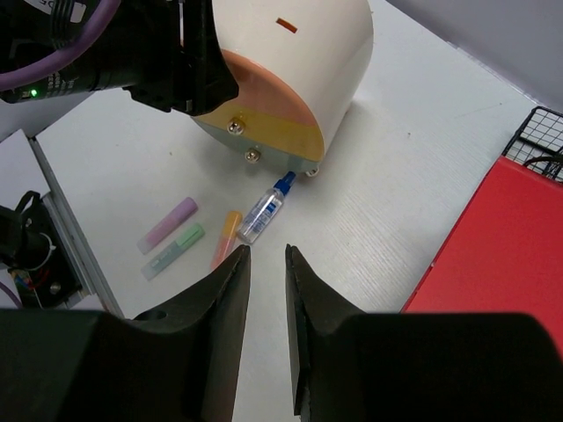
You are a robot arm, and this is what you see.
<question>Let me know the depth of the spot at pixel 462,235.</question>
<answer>245 mm</answer>
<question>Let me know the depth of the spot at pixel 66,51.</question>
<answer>192 mm</answer>
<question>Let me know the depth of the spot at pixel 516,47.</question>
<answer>498 mm</answer>
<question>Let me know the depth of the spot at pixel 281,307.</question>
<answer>493 mm</answer>
